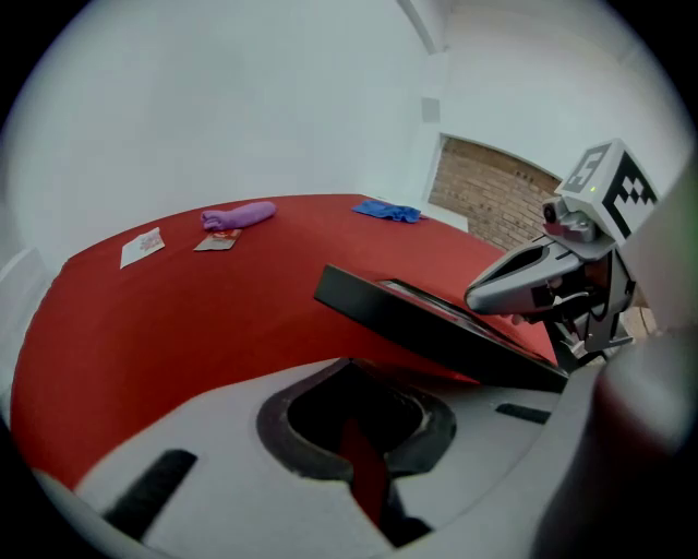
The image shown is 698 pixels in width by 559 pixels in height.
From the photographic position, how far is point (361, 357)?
0.120 metres

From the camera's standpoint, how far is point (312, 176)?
2.003 ft

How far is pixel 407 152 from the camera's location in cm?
108.2

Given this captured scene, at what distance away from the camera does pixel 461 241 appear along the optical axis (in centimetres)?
46.5

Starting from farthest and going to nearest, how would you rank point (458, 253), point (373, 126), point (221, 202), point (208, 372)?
point (373, 126)
point (221, 202)
point (458, 253)
point (208, 372)

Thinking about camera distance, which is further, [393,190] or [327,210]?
[393,190]

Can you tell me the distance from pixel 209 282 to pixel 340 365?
0.167m

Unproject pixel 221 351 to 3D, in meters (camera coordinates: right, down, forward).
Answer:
(-0.094, 0.053, 0.099)

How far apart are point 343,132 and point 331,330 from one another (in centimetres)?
83.7

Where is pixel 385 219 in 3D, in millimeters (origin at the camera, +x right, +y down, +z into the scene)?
(112, -180, 478)

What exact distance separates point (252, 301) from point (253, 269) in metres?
0.058

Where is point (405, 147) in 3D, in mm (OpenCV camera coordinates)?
(432, -1003, 1027)

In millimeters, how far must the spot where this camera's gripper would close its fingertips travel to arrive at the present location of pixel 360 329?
32

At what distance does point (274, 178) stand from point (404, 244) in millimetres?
496

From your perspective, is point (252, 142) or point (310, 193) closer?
point (252, 142)

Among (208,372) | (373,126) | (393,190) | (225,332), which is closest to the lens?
(208,372)

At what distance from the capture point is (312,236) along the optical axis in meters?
0.289

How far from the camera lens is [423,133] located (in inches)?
42.70

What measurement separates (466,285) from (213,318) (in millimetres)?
332

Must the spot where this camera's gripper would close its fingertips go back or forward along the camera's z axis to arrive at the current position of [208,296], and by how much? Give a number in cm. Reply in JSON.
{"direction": "forward", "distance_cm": 2.6}

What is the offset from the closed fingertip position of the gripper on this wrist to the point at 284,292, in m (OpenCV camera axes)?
(-0.074, -0.040, 0.052)

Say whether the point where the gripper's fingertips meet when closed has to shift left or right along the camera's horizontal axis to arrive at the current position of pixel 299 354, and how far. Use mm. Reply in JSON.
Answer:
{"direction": "left", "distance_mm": 44}

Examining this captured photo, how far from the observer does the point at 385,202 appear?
30.90 inches

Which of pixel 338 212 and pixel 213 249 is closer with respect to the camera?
pixel 213 249

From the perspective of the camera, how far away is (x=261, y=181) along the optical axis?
1.531 feet

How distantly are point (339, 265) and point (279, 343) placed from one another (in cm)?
13.1

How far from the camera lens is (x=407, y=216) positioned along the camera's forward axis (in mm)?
537
